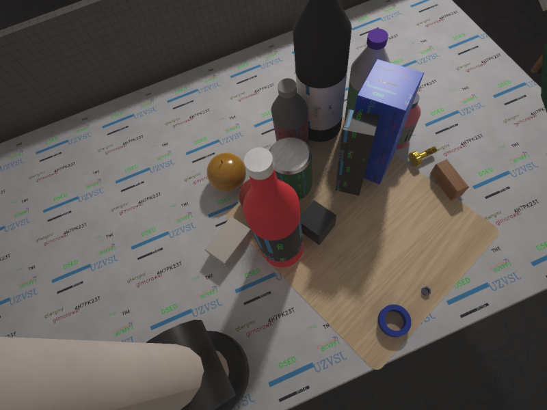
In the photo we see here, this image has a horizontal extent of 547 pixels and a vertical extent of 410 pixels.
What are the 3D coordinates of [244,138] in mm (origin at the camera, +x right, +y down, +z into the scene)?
(-62, -141, 749)

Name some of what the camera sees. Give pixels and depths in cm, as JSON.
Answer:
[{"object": "box", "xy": [229, 242], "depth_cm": 62.0}, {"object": "bottle", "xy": [272, 211], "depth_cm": 43.3}]

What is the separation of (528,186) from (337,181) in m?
0.346

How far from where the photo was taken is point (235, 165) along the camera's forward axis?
0.649m

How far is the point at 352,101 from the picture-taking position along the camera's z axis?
63.7cm

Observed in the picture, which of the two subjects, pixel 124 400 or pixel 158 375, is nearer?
pixel 124 400

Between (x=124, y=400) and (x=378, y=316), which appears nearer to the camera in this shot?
(x=124, y=400)

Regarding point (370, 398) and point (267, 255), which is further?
point (370, 398)

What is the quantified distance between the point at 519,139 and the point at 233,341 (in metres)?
0.646

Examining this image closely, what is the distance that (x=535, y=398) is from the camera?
110.6 centimetres

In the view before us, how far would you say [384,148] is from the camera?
0.569m

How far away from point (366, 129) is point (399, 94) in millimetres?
64

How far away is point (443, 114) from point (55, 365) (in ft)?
2.470

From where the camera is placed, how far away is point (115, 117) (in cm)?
81.3

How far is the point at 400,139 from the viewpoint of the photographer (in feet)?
2.193

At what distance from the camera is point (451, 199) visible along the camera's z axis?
0.636 meters

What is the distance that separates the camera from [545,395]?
1.106 m

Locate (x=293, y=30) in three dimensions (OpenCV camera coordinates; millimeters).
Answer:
(30, -264, 534)
